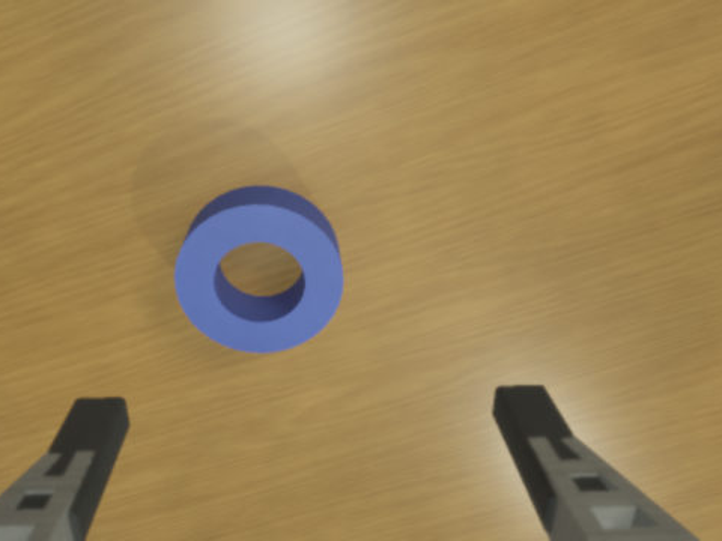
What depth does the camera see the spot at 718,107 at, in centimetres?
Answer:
22.0
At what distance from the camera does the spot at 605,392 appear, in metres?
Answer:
0.275
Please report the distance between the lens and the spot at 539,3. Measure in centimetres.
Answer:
19.8
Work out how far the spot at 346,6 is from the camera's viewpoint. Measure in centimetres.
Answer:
19.2
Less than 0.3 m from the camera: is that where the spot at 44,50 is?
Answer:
Yes
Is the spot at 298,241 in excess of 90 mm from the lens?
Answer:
Yes
